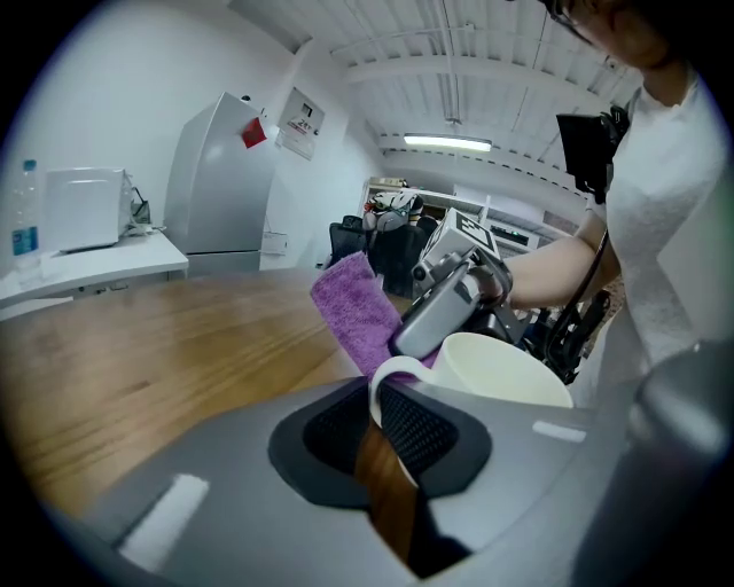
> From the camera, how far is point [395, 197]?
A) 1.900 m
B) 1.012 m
B)
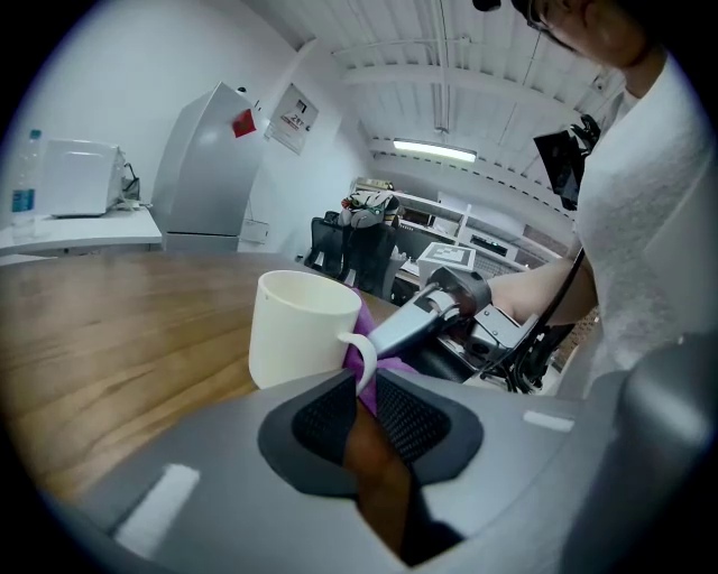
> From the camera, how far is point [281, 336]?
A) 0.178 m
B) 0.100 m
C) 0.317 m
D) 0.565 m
B)
